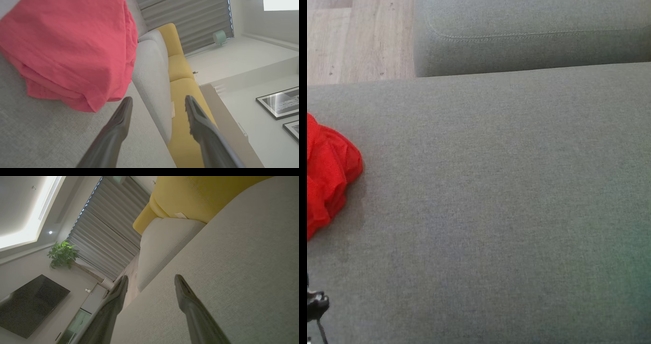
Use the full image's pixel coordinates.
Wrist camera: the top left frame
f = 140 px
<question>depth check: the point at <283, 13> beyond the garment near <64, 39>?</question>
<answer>Yep</answer>
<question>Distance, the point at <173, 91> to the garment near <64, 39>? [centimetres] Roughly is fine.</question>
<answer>147 centimetres</answer>
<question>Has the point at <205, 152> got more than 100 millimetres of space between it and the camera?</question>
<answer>Nope</answer>
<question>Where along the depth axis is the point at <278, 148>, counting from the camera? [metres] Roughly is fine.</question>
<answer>About 1.10 metres.</answer>
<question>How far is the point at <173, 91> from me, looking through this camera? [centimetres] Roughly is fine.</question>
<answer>Close to 155 centimetres.</answer>
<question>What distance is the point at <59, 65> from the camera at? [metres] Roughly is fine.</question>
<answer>I'd estimate 0.14 metres.</answer>
